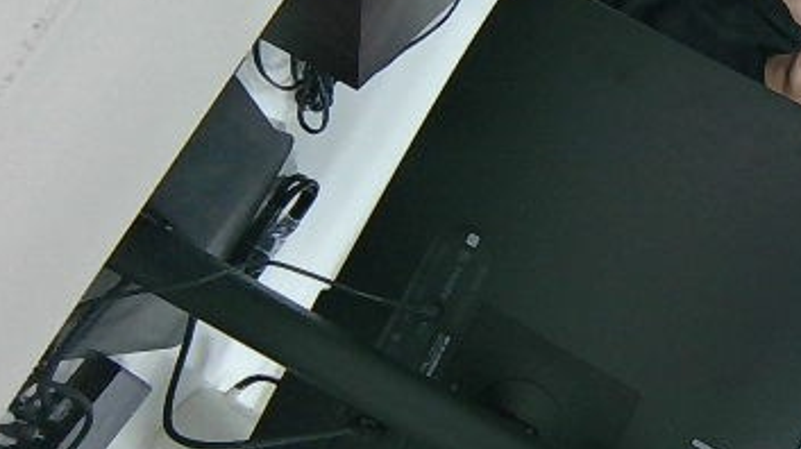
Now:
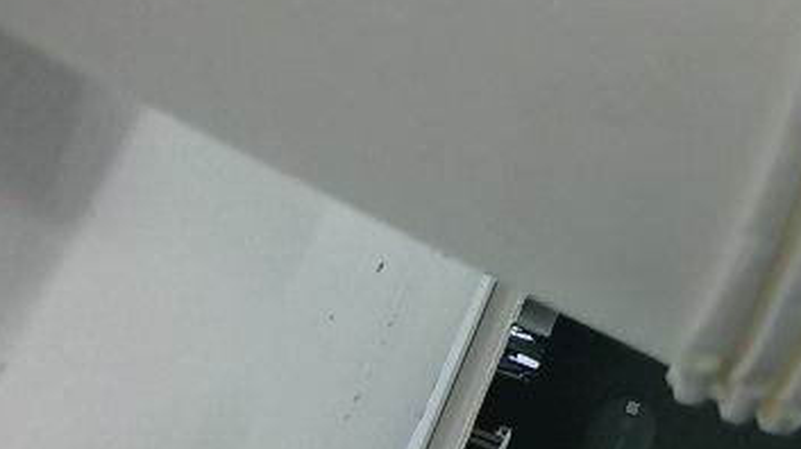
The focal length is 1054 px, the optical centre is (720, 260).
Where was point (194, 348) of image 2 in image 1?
out of view
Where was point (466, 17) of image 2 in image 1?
out of view
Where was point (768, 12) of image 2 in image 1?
out of view
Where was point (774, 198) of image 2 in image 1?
out of view
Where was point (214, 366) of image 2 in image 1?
out of view
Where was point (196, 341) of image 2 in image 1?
out of view
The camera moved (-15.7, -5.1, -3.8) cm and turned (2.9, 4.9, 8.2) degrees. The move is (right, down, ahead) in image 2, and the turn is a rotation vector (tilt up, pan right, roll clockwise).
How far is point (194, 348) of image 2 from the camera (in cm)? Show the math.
In image 1: out of view, so can't triangulate
Depth by eye ≈ 23.9 cm
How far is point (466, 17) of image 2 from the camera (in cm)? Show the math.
In image 1: out of view, so can't triangulate
Depth by eye ≈ 10.5 cm
